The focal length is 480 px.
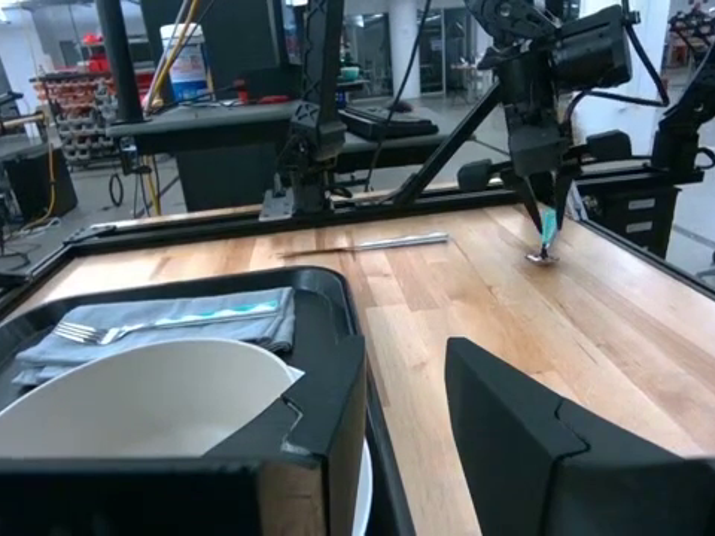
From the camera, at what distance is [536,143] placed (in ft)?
1.58

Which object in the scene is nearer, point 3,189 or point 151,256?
point 151,256

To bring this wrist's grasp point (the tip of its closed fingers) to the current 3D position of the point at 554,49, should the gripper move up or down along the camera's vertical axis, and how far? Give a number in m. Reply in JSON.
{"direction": "up", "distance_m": 0.237}

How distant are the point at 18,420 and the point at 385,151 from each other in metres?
0.85

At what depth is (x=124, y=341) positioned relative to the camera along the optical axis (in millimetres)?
448

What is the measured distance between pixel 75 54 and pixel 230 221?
441.5 cm

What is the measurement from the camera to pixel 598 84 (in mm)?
465

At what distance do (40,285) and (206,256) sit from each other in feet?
0.67

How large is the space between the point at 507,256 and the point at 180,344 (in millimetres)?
388

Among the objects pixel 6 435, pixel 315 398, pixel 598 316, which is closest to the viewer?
pixel 315 398

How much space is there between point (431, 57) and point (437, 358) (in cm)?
428.0

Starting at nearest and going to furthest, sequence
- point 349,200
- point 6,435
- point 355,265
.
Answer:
point 6,435 → point 355,265 → point 349,200

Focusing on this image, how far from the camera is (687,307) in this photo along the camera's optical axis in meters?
0.45

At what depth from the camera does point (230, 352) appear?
0.34 metres

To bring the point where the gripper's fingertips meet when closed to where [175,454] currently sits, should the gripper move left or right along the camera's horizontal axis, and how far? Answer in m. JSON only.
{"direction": "left", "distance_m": 0.134}

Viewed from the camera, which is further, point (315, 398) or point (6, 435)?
point (6, 435)

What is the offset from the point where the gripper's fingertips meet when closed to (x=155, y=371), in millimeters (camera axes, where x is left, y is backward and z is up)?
(153, -230, -53)

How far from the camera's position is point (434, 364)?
40.4 centimetres

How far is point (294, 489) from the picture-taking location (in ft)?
0.14

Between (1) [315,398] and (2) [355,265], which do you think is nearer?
(1) [315,398]

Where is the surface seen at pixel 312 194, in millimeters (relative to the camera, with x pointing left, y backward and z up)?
(68, -728, 111)

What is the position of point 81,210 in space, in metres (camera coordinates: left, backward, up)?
(1.967, -3.437, 0.408)

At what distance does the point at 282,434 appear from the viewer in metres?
0.06

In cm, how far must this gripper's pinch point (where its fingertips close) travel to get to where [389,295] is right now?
40.7

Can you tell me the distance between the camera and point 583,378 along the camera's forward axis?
37.0 centimetres

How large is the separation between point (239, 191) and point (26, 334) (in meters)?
0.95

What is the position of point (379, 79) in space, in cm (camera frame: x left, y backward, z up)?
(-18.5, -413.0, 160.9)
